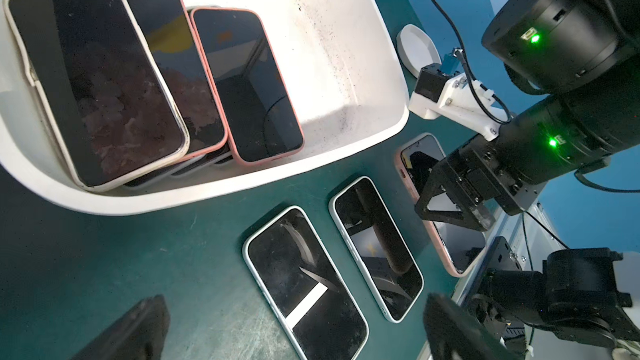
Prompt: Please report the up or down distance, in the wrist camera image, between the gripper's pointing line and the pink-cased phone located at (x=204, y=8). Answer in m. Positive means down.
Response: -0.083

Prompt: Relative to my gripper, is the pink-cased phone located at (x=204, y=8) on the left or the right?
Response: left

Prompt: From the tips of the fingers, how far forward along the approach axis is the pink-cased phone located at (x=204, y=8)? Answer in m.
Response: 0.215

